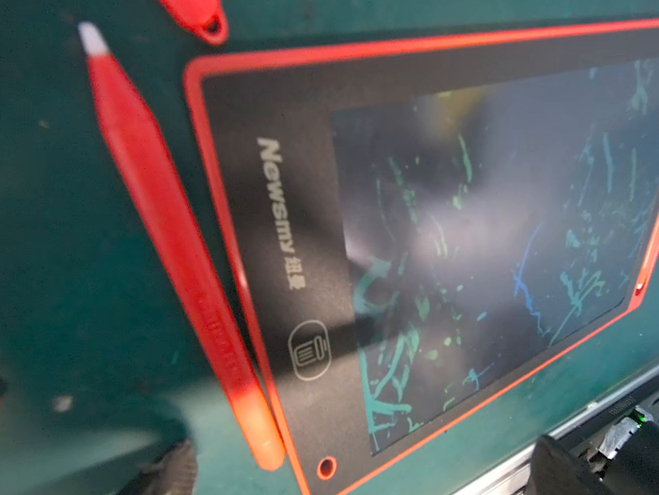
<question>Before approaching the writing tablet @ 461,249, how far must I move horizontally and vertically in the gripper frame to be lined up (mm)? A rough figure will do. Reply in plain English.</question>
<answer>Go 34 mm to the right and 36 mm up.</answer>
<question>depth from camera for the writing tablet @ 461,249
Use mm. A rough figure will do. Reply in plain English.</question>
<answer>118 mm.</answer>
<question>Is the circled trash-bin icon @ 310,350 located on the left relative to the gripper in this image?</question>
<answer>Yes.</answer>
